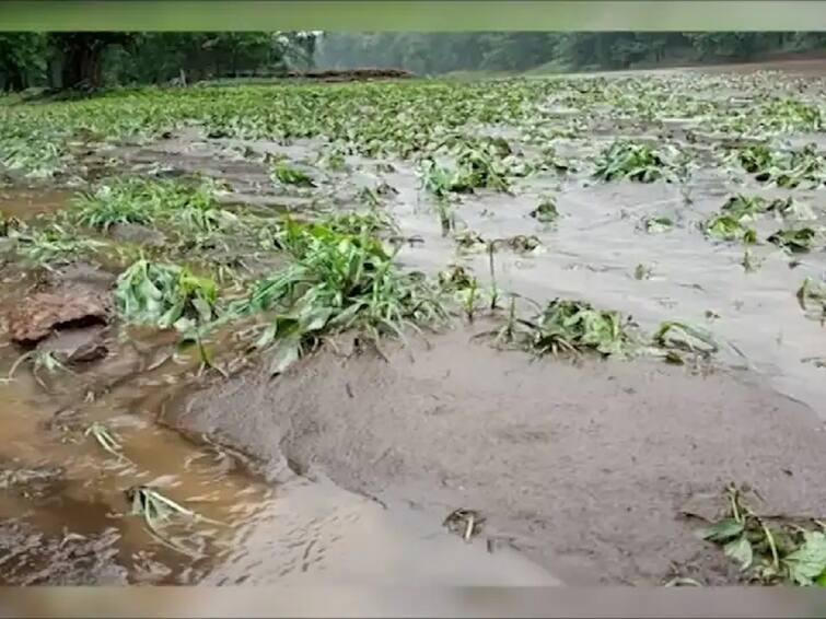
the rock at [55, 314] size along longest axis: 1.0 feet
